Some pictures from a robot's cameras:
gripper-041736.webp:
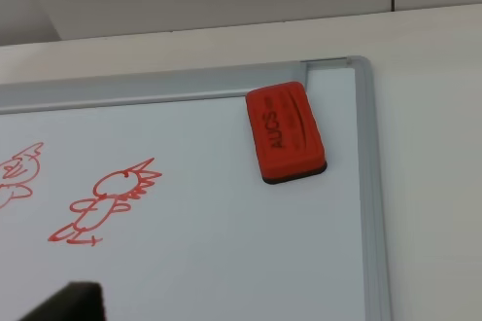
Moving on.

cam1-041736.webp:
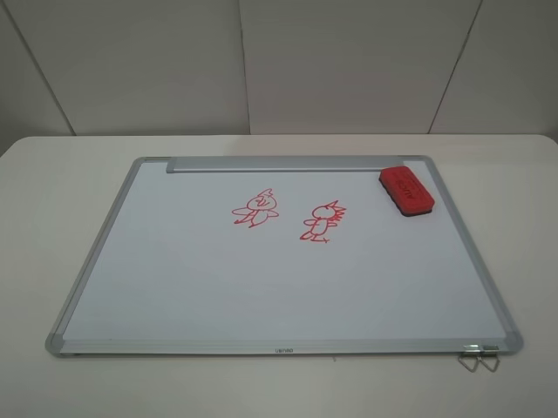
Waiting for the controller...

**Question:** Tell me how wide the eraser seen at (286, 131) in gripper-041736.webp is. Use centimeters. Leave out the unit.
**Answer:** 5.6

